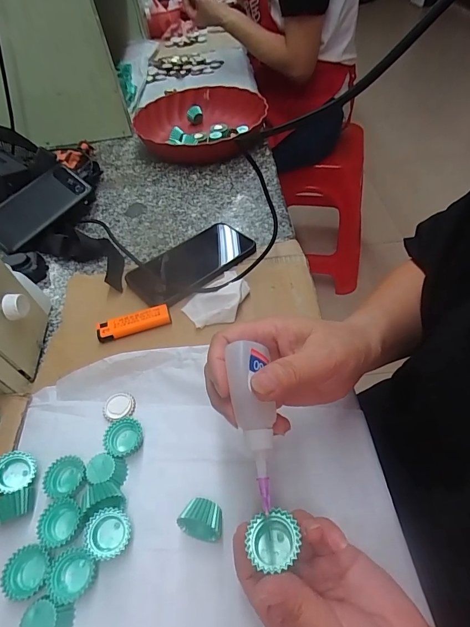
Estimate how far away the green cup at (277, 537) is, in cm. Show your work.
Edges: (273, 508), (273, 574)
Actual size ≈ 3.9 cm
Size in the image = 574 − 508 = 66 px
Focal length ≈ 360 px
Distance from the camera = focal length × actual size / size in the image = 360 × 3.9 / 66 = 21.3 cm
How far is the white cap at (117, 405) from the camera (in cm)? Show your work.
Edges: (103, 407), (135, 407)
Actual size ≈ 3.0 cm
Size in the image = 135 − 103 = 32 px
Distance from the camera = focal length × actual size / size in the image = 360 × 3.0 / 32 = 33.8 cm
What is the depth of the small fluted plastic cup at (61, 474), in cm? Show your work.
Edges: (65, 455), (65, 497)
Actual size ≈ 3.5 cm
Size in the image = 497 − 455 = 42 px
Distance from the camera = focal length × actual size / size in the image = 360 × 3.5 / 42 = 30.0 cm
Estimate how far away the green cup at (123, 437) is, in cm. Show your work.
Edges: (123, 418), (123, 458)
Actual size ≈ 3.5 cm
Size in the image = 458 − 418 = 40 px
Distance from the camera = focal length × actual size / size in the image = 360 × 3.5 / 40 = 31.5 cm
